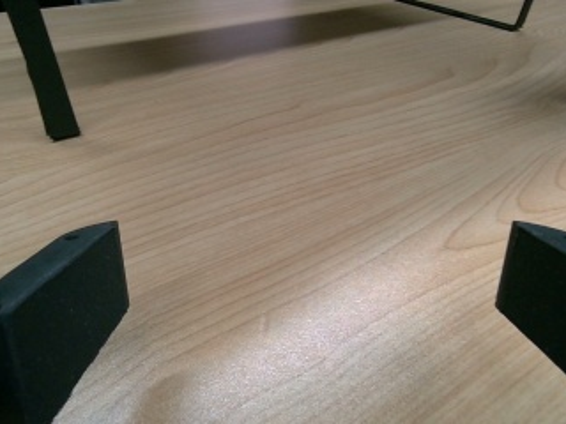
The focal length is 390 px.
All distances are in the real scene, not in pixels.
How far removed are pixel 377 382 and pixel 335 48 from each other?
0.386 m

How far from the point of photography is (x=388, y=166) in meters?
0.254

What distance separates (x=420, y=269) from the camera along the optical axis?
7.39 inches

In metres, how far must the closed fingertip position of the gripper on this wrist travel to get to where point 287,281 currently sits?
0.070

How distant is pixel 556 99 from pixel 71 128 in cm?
40.3

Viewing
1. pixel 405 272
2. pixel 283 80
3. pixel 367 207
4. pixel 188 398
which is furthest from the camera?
pixel 283 80

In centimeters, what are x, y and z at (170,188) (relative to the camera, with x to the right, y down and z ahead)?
(-6.8, -1.4, 23.1)

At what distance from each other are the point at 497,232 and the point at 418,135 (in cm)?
10.5

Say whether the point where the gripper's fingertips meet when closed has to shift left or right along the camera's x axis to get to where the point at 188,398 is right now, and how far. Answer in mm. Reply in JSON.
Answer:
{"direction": "left", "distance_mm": 41}

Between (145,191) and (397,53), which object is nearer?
(145,191)

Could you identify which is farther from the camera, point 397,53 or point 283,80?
point 397,53

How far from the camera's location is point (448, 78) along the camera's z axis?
0.378 meters

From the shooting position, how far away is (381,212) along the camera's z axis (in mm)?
219

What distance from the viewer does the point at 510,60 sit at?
42.1cm

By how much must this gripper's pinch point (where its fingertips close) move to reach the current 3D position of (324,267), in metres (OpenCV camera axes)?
(0.013, 0.019, 0.072)

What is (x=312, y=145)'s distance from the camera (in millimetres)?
272

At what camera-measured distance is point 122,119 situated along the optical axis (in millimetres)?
294

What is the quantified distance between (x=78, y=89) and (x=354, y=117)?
0.798ft

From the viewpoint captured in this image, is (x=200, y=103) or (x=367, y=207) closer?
(x=367, y=207)

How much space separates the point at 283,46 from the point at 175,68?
130 mm

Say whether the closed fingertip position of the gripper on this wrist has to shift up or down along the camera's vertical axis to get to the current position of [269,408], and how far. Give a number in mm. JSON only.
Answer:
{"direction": "down", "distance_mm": 62}

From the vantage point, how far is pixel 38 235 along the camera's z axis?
7.71 inches

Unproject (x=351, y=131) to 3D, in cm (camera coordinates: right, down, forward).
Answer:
(5.1, -6.1, 29.0)

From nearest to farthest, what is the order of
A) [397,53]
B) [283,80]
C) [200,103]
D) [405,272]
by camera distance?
1. [405,272]
2. [200,103]
3. [283,80]
4. [397,53]

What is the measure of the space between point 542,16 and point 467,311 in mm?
598

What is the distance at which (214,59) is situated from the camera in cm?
40.1

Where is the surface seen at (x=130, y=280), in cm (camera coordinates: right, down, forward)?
(-7.1, 3.2, 17.6)
